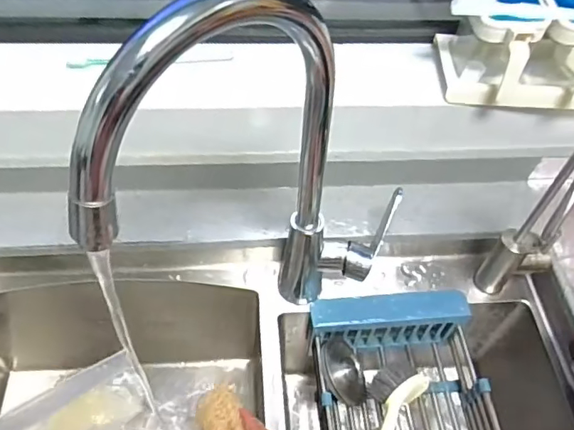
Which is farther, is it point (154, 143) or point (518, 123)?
point (154, 143)

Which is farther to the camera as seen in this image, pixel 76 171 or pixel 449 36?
pixel 449 36

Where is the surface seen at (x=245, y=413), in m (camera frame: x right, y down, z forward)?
(-0.043, 0.204, 0.502)

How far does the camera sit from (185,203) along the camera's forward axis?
67.3 cm

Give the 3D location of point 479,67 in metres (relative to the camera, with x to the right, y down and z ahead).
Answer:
(0.219, -0.166, 0.590)

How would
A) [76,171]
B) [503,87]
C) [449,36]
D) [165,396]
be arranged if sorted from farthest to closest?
[165,396] → [449,36] → [503,87] → [76,171]

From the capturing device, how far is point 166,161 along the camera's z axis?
25.59 inches

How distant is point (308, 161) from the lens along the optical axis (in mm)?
447

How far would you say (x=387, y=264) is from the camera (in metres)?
0.66

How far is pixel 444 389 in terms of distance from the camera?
62.9cm

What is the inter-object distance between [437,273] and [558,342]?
0.528ft

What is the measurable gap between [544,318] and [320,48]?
0.46 metres

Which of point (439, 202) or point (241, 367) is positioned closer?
point (439, 202)

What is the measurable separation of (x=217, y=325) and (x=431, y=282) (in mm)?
297

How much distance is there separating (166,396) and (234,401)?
0.22m

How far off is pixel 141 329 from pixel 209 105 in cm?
32.6

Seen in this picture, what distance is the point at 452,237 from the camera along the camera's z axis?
659mm

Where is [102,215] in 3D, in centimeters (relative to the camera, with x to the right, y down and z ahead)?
(-10.7, 0.1, 29.8)

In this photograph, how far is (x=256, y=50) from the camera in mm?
625

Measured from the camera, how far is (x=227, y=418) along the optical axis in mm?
501

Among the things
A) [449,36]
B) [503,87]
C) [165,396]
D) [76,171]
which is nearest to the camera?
[76,171]

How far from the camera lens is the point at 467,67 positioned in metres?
0.60

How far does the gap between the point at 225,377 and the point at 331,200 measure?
32.3cm
